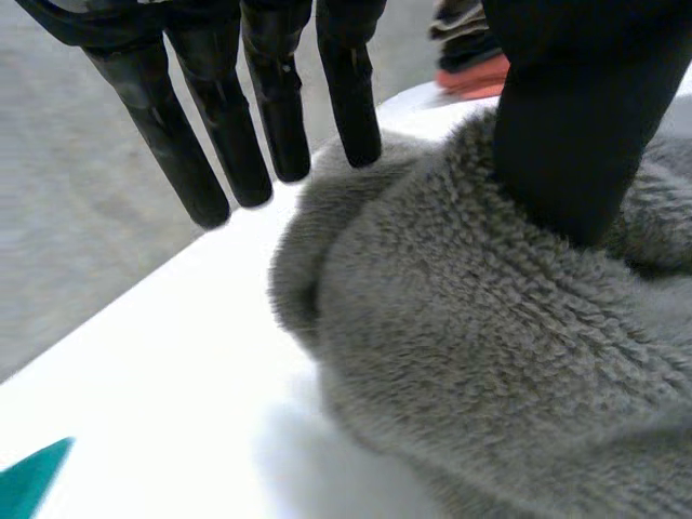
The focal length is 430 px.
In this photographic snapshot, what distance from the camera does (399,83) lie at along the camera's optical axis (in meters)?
0.928

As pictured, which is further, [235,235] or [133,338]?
[235,235]

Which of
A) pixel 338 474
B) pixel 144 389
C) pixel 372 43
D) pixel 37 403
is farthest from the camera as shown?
pixel 372 43

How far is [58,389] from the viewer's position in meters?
0.431

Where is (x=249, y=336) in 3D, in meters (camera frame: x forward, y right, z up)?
(0.343, -0.079, -0.059)

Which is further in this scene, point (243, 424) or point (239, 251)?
point (239, 251)

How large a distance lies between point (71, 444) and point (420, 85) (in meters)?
0.832

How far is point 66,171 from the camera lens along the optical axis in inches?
22.03

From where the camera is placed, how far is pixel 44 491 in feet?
0.944

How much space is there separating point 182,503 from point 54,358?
1.308 ft

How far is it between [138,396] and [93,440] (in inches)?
1.67

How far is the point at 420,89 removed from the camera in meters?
0.842

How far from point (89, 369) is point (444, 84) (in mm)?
598

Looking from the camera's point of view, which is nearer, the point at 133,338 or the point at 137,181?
the point at 133,338

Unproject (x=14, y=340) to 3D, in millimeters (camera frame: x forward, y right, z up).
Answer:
(542, -429, -99)

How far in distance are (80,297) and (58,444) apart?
1.025 feet

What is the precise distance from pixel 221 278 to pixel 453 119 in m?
0.365

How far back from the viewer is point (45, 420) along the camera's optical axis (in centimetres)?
38.7

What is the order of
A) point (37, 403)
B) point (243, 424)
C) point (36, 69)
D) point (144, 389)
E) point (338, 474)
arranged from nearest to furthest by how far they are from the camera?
point (338, 474) → point (243, 424) → point (144, 389) → point (37, 403) → point (36, 69)

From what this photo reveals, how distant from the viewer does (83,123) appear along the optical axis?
1.859 ft

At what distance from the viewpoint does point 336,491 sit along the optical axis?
0.198 m

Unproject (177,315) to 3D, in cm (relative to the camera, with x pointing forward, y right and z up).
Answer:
(44.7, -17.9, -5.5)

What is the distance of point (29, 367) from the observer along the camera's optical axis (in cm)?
53.9
